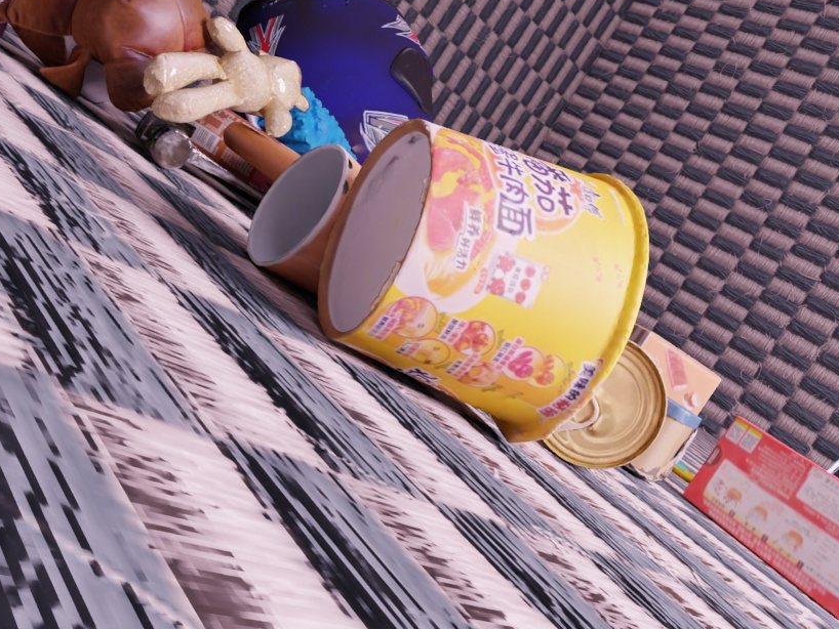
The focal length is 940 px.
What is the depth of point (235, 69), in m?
0.683
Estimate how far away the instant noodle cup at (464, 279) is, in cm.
44.9
